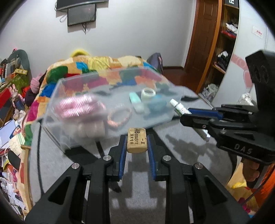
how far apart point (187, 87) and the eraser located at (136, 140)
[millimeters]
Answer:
1862 millimeters
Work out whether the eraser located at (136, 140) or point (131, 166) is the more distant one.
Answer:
point (131, 166)
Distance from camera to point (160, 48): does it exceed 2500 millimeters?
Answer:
no
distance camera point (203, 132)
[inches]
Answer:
5.1 inches
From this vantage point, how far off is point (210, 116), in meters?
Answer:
0.125 meters
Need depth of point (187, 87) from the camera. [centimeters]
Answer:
169.3 centimeters
